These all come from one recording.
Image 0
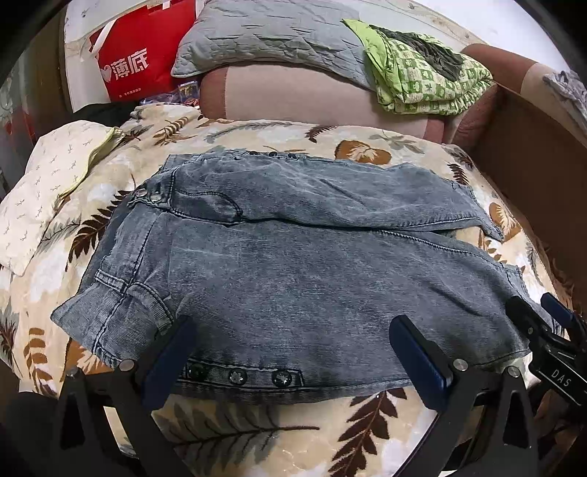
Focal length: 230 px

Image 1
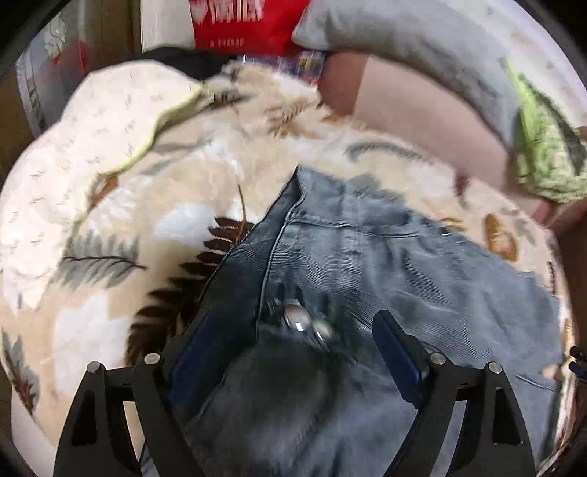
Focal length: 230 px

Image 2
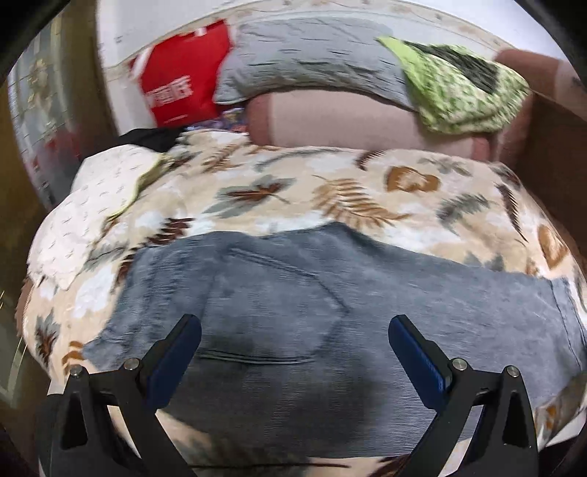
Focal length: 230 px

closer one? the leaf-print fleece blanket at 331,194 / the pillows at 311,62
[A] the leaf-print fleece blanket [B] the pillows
[A] the leaf-print fleece blanket
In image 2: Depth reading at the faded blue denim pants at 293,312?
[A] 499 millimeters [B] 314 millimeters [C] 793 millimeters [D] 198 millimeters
[D] 198 millimeters
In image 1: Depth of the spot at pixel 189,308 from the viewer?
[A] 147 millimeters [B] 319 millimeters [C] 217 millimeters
[A] 147 millimeters
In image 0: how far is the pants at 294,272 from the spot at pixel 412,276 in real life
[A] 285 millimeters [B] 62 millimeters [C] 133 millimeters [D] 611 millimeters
[C] 133 millimeters
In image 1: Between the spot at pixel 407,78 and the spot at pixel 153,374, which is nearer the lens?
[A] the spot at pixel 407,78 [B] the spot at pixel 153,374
[B] the spot at pixel 153,374
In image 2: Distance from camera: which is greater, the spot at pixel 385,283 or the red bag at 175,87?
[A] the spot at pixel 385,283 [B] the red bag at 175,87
[B] the red bag at 175,87
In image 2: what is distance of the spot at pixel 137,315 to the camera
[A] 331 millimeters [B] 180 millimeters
[B] 180 millimeters
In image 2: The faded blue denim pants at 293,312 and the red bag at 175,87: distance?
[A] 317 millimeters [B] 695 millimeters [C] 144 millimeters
[B] 695 millimeters
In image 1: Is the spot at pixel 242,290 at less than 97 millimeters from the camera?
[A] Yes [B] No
[B] No
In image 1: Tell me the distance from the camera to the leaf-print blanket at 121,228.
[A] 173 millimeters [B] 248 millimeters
[A] 173 millimeters
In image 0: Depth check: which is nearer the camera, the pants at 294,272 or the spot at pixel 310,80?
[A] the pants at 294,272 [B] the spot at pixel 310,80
[A] the pants at 294,272
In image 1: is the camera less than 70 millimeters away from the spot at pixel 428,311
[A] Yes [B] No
[B] No
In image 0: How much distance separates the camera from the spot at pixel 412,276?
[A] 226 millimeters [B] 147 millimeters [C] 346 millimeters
[A] 226 millimeters
